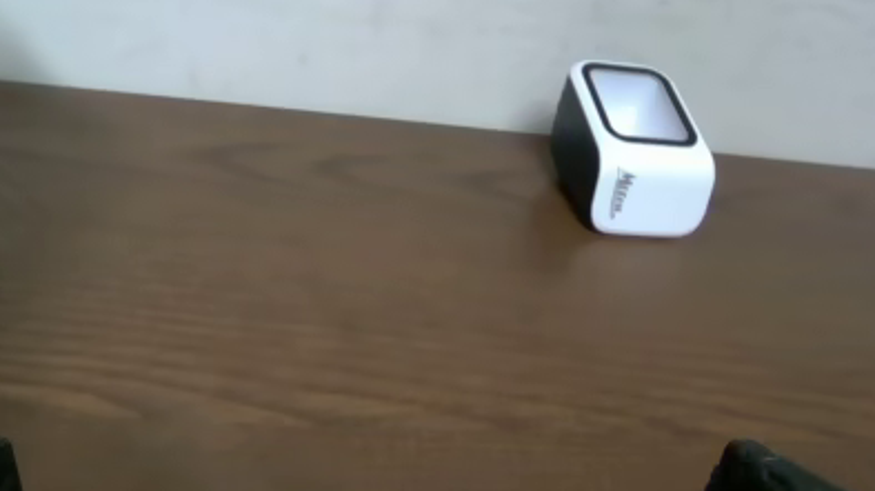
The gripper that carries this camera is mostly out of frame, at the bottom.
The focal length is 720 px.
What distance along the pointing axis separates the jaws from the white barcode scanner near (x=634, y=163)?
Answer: Around 38.9 cm
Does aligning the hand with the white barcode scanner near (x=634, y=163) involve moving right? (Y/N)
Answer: Y
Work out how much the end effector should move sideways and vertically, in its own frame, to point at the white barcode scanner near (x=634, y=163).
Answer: Right by 18.7 cm, down by 10.7 cm
